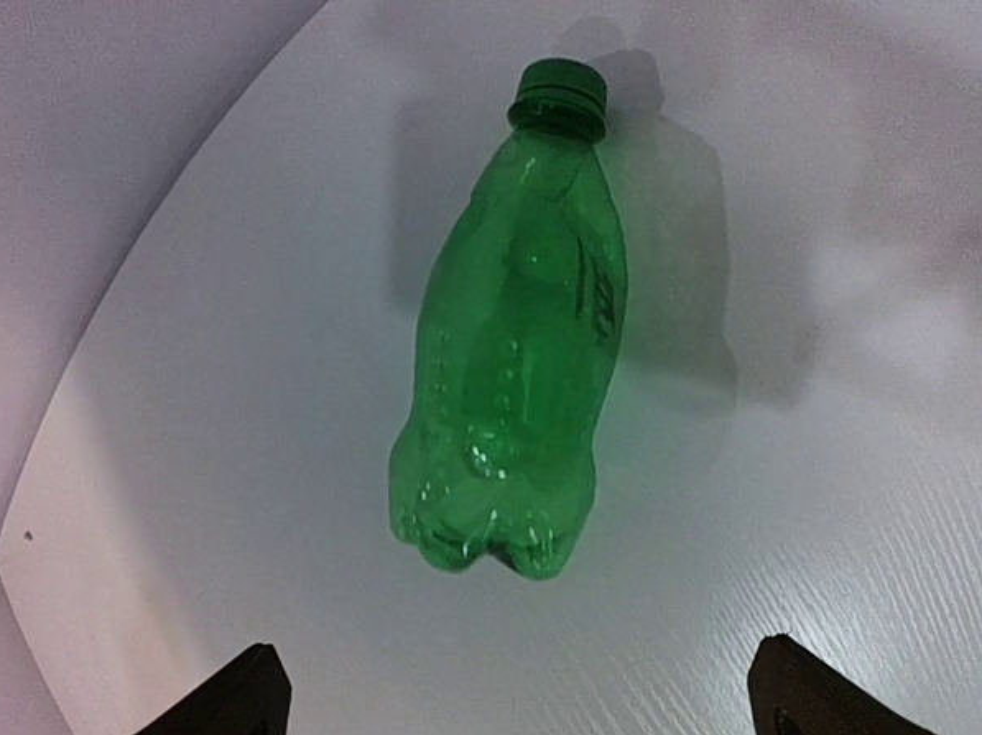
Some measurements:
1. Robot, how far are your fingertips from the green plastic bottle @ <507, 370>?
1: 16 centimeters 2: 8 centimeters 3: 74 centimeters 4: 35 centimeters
2
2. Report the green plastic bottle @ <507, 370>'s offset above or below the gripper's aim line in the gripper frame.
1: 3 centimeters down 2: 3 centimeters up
2
